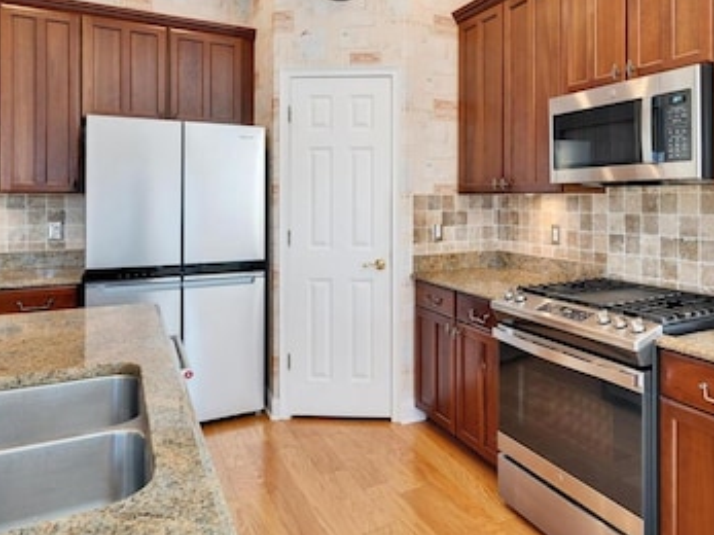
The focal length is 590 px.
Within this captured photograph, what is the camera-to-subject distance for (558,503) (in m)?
2.30

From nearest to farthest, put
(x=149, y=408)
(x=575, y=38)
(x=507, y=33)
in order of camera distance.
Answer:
1. (x=149, y=408)
2. (x=575, y=38)
3. (x=507, y=33)

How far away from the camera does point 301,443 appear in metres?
3.45

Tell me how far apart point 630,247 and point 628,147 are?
698 millimetres

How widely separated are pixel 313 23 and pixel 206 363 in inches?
83.2

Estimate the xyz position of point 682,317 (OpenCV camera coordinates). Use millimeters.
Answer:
(1105, 171, 1881)

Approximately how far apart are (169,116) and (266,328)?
1.50m

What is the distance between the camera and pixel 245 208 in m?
3.72

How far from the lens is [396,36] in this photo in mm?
3446

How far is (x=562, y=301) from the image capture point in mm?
2329

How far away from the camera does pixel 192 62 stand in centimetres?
396

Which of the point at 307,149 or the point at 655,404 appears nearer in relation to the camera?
the point at 655,404

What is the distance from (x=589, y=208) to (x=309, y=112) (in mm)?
1742

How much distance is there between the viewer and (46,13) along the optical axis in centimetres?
364

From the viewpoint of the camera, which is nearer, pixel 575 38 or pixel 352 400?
pixel 575 38

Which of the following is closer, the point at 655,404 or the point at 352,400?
the point at 655,404

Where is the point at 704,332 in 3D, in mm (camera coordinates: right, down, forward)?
(1178, 220, 1869)

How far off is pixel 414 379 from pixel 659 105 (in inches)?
87.0

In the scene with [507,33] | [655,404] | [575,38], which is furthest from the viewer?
[507,33]

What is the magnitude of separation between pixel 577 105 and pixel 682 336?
1.13m

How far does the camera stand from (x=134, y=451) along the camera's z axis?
4.44 feet

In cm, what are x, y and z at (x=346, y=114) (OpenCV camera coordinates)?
(-4, -94, 353)

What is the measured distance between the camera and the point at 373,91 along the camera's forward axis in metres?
3.48
